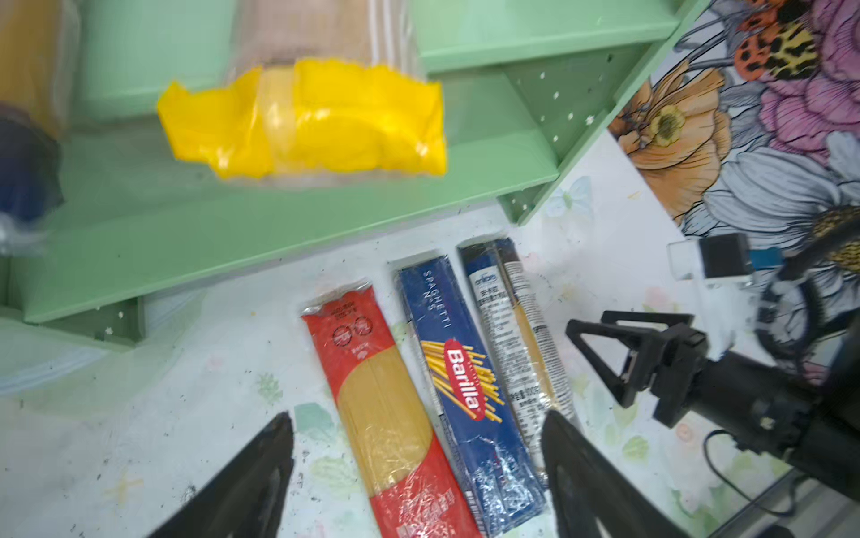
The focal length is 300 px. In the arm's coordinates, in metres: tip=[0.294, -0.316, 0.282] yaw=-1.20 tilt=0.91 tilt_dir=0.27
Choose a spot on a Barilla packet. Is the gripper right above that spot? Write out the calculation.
Barilla packet: pixel (503, 490)
Going straight down, the gripper lands at: (390, 417)
Error right in the image ≈ 0.114 m
Error up in the image ≈ -0.062 m
Image right, in the arm's axes = (cos(yaw), sin(yaw)) = (cos(-1.20), sin(-1.20)) = (0.362, -0.932)
Image up, in the arm's axes = (-sin(yaw), cos(yaw)) = (0.932, 0.362)
Move = error right × image right + error up × image up = 0.114 × (0.362, -0.932) + (-0.062) × (0.932, 0.362) = (-0.017, -0.129) m
Target = tip + move = (0.294, -0.316) + (-0.017, -0.129) = (0.277, -0.445) m
Distance to move = √((-0.017)² + (-0.129)²) = 0.130 m
Lined up (within 0.02 m)? 0.130 ≥ 0.02, so no
